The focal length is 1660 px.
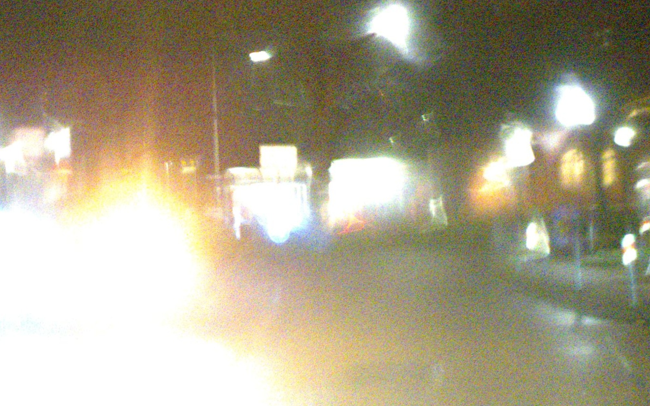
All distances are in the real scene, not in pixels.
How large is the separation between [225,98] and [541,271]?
18.4 m

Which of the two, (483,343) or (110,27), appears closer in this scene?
(483,343)

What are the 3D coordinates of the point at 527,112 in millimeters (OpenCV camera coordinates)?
(4591, -2026, 37664)

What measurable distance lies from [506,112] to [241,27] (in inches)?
532

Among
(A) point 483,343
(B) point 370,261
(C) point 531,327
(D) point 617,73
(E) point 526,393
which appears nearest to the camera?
(E) point 526,393

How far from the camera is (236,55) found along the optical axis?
46624mm

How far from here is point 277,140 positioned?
46.7 m

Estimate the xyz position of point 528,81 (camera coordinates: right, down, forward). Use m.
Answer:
(4.58, -2.71, 37.42)

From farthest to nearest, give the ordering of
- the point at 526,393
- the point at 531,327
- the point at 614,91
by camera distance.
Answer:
the point at 614,91, the point at 531,327, the point at 526,393

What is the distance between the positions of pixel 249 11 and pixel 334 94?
4.05 metres

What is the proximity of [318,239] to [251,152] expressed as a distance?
10.1 feet

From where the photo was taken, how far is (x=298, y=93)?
46.7 metres

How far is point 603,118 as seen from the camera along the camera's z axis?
3735cm

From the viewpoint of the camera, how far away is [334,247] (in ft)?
153

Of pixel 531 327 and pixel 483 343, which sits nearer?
pixel 483 343

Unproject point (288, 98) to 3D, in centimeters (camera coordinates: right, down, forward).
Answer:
(-103, -291, 4671)

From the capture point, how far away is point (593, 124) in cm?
3733

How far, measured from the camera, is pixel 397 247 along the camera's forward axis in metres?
46.6

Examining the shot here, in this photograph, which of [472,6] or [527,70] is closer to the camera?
[527,70]

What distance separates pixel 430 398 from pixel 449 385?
2.65ft

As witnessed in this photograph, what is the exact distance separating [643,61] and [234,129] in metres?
17.6

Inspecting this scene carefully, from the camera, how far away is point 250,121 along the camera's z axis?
46.7 metres

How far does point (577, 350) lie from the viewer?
15024 millimetres
